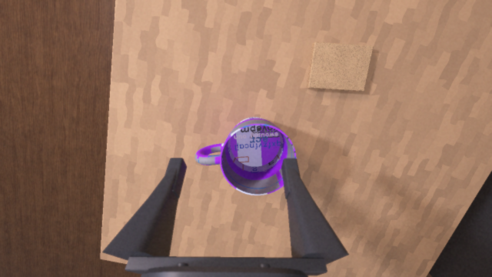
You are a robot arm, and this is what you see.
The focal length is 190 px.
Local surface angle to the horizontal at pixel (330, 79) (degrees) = 0°
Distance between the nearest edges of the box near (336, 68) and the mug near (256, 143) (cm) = 5.6 centimeters
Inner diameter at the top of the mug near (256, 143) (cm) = 6.8 centimeters
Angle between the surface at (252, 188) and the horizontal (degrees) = 89°
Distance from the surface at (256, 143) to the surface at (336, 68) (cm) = 12.3 centimeters
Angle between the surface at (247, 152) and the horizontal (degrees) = 0°
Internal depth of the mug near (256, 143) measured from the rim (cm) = 6.0 centimeters
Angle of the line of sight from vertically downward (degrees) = 15°
